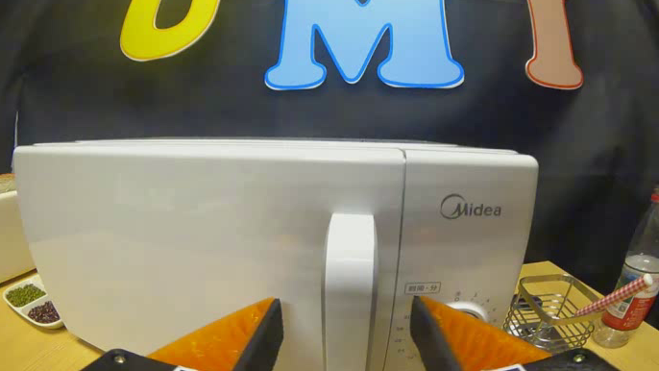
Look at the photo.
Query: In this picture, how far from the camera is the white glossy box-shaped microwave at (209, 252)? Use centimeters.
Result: roughly 14.3 centimeters
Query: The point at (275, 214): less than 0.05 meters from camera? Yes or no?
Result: no
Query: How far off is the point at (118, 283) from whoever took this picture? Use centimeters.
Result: roughly 15.5 centimeters
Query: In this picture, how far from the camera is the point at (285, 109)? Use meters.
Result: roughly 0.506 meters
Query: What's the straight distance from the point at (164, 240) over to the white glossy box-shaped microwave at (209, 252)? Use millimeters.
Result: roughly 27 millimeters
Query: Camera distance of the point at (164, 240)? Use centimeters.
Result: roughly 14.4 centimeters
